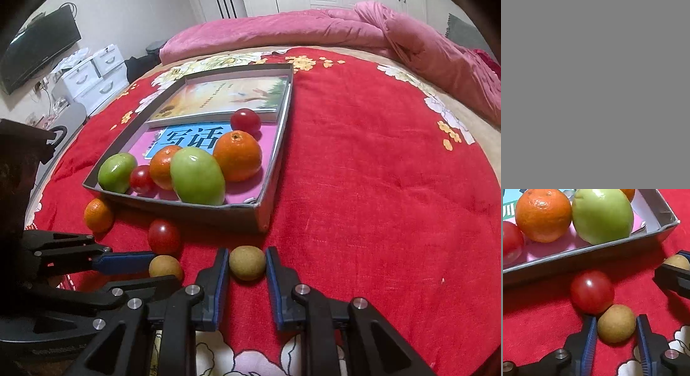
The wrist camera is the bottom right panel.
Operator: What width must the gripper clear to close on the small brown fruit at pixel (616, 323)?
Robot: 2.7 cm, roughly.
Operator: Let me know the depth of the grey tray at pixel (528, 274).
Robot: Roughly 9.7 cm from the viewpoint.
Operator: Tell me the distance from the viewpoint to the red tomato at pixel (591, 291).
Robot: Approximately 11.0 cm.
